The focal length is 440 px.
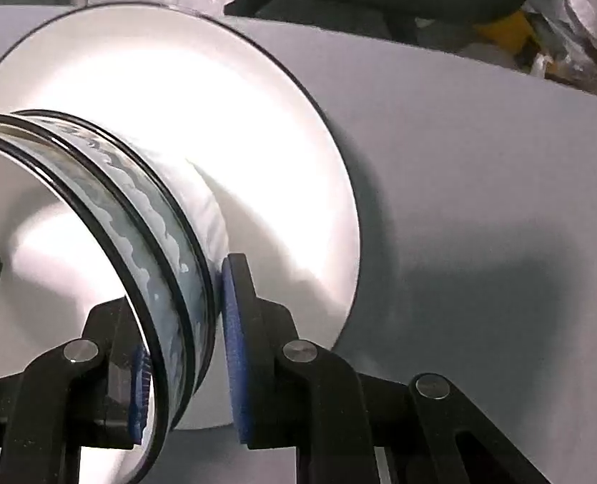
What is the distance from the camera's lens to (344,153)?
179 millimetres

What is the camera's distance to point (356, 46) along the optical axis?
16.7 centimetres

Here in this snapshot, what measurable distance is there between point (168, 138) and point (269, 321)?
77 millimetres

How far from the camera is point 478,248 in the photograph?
0.609 ft

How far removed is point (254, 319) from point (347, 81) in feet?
0.374

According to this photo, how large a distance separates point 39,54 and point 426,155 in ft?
0.518

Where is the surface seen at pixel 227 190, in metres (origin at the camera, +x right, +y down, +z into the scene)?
(-0.023, -0.017, 0.142)

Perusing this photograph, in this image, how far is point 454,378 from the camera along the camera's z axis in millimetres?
204

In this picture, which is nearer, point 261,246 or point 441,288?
point 261,246

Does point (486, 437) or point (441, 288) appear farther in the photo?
point (441, 288)

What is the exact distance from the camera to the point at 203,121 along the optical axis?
137mm

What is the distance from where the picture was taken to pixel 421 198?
182 mm

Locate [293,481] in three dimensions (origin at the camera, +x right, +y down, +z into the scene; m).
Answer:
(0.006, 0.140, 0.231)

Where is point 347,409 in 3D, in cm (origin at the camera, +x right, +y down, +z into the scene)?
(1.0, 2.9, 7.2)

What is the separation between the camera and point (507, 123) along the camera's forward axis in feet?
0.558

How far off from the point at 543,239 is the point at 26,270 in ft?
0.700

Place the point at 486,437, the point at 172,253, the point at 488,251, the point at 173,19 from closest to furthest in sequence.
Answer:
1. the point at 486,437
2. the point at 172,253
3. the point at 173,19
4. the point at 488,251

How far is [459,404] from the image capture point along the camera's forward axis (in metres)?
0.074

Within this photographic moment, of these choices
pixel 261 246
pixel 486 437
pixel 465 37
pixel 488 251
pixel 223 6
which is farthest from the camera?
pixel 223 6

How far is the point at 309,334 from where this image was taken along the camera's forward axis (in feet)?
0.491

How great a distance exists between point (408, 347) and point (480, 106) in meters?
0.110

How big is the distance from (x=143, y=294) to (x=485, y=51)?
2.456ft

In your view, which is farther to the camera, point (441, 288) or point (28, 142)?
point (441, 288)
